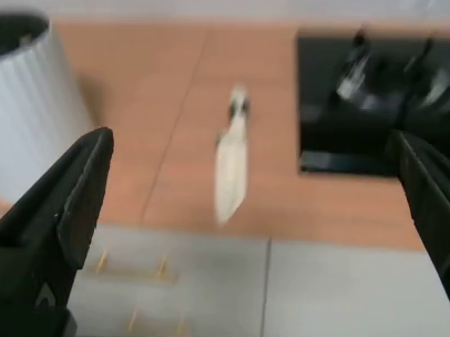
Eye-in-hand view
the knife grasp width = 46 millimetres
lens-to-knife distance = 516 millimetres
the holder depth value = 379 millimetres
